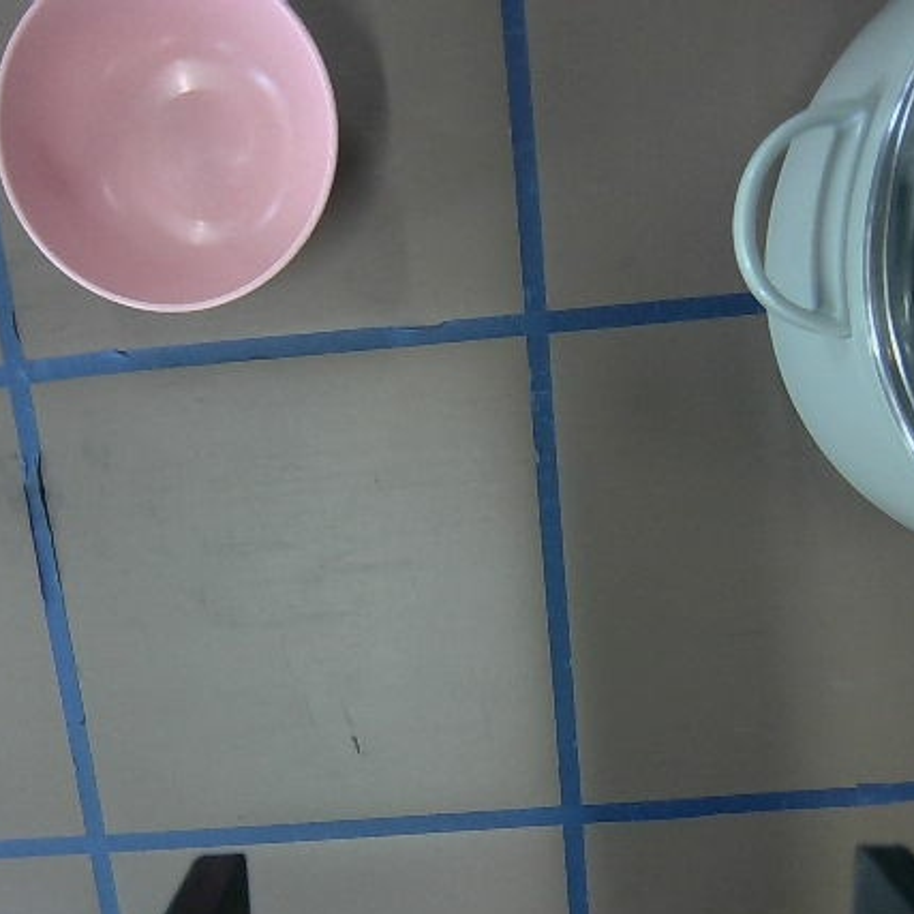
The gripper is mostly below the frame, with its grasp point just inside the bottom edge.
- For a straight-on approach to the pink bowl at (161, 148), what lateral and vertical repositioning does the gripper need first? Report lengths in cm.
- Left by 14.2 centimetres; up by 18.6 centimetres.
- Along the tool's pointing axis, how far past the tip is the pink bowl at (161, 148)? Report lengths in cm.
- About 28.2 centimetres.
